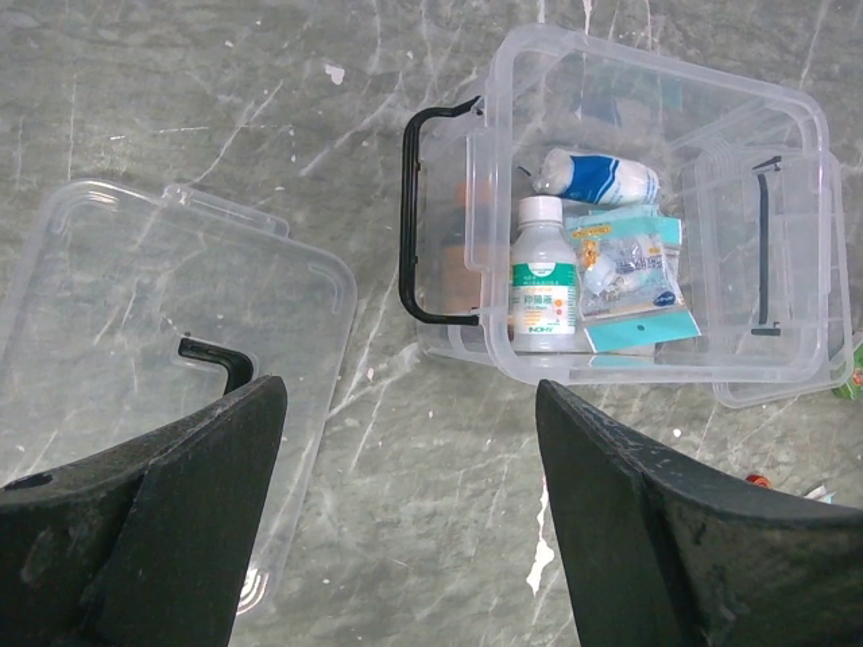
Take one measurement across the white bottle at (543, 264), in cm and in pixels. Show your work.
Real span ≈ 10.0 cm
Endpoints: (543, 196), (543, 352)
Span in pixels = 352 - 196 = 156 px
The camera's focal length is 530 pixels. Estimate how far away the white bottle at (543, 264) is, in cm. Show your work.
Distance = focal length × real span / span in pixels = 530 × 10.0 / 156 = 34.0 cm
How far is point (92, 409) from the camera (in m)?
0.282
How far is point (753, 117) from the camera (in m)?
0.314
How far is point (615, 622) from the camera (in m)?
0.093
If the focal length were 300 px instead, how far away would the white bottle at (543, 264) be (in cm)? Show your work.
Distance = focal length × real span / span in pixels = 300 × 10.0 / 156 = 19.2 cm
